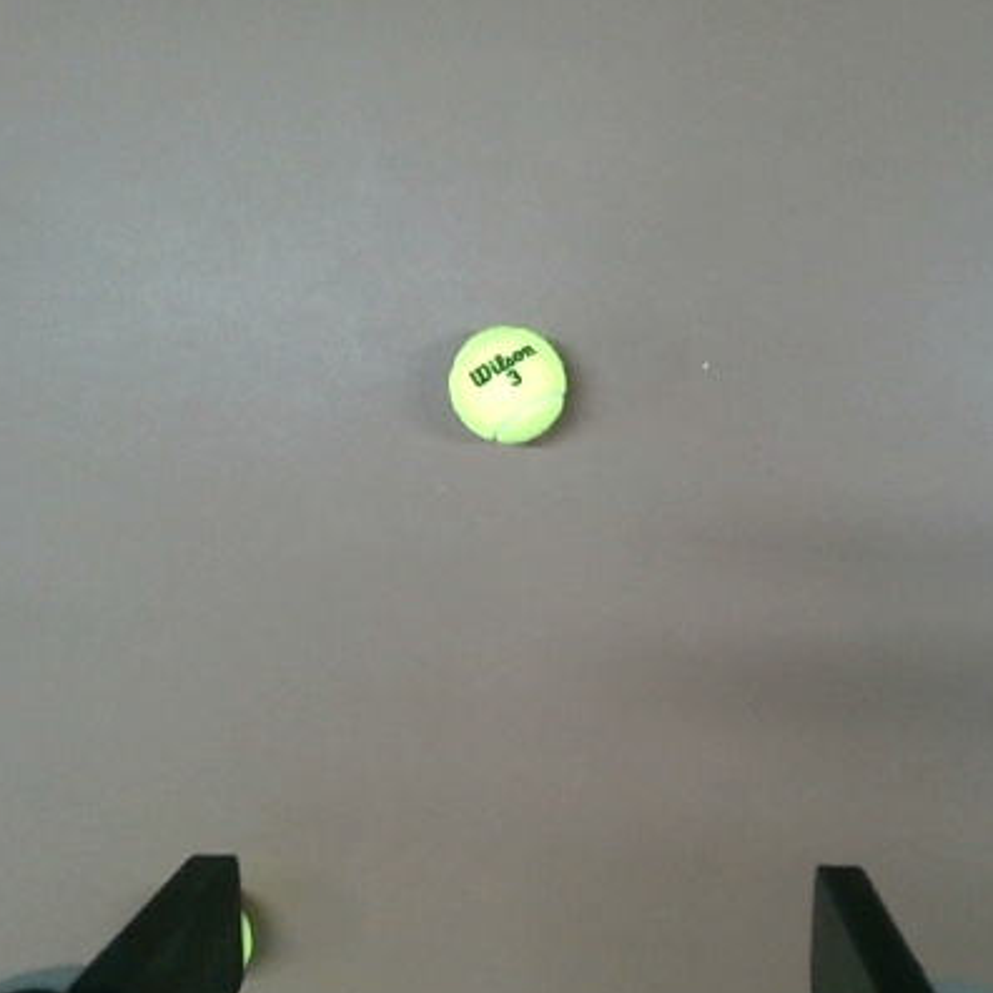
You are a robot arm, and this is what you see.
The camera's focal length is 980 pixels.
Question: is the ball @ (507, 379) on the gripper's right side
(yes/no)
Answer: no

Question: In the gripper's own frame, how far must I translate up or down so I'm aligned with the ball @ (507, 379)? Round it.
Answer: Move 13 centimetres up.

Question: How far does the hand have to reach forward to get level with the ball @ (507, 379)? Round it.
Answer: 40 centimetres along the approach axis.

